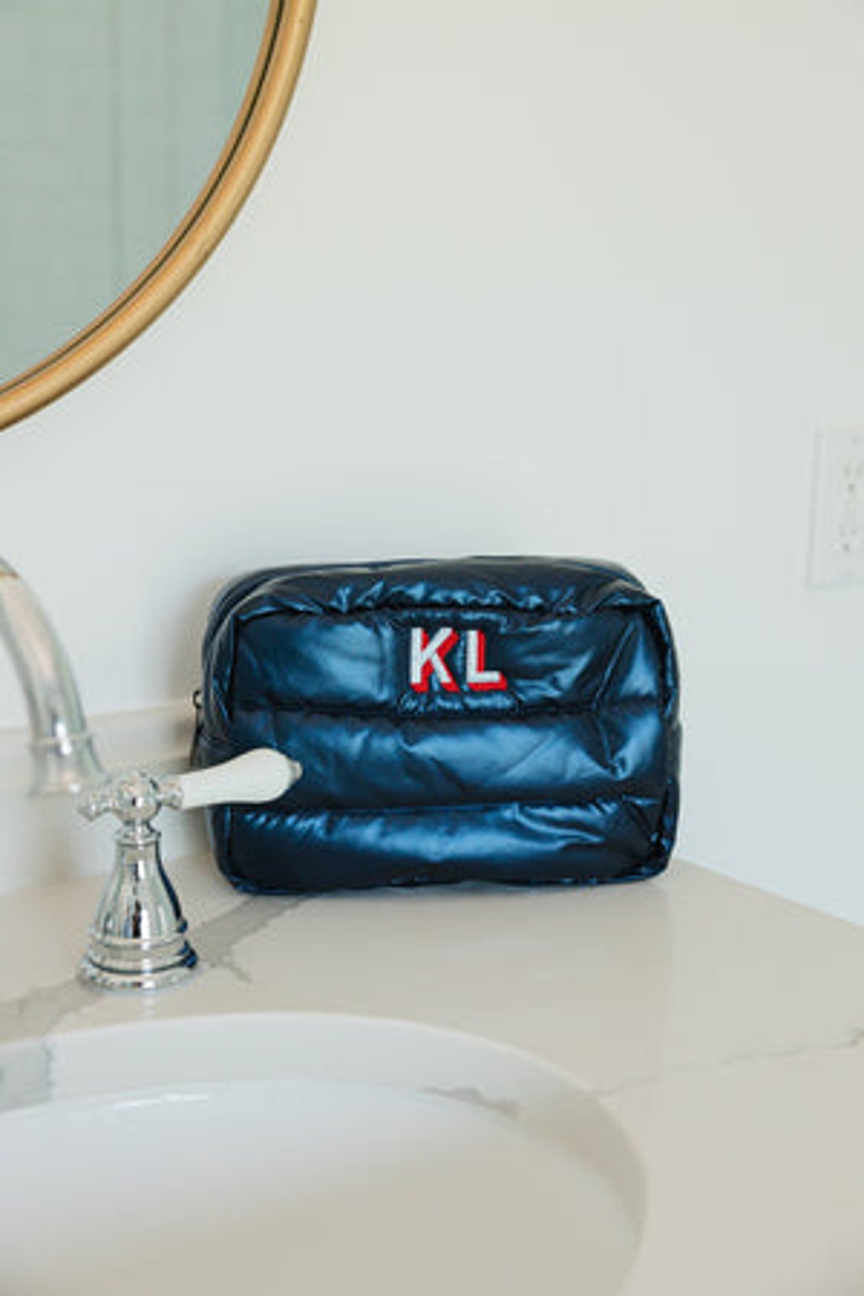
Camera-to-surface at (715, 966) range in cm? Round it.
105 centimetres

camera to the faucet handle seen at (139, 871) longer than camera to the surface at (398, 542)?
No

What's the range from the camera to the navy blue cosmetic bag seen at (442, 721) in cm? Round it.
110 centimetres

